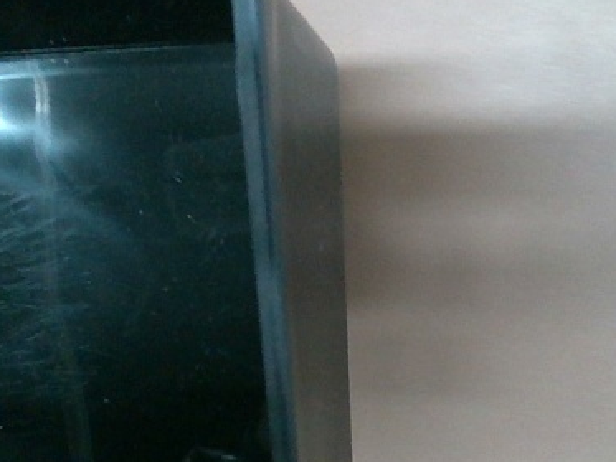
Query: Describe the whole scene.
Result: A dark, glossy container with a raised rim fills the left side of the view, with light reflecting off its scratched inner surface. It rests on a plain, pale beige surface on the right, which has soft shadows across it. The picture is slightly blurry.
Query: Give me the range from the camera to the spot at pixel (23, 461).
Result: 26.7 centimetres
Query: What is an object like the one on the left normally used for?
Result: Holding or storing things
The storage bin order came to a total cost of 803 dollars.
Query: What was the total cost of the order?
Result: 803 dollars
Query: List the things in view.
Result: A dark glossy container, a pale beige surface
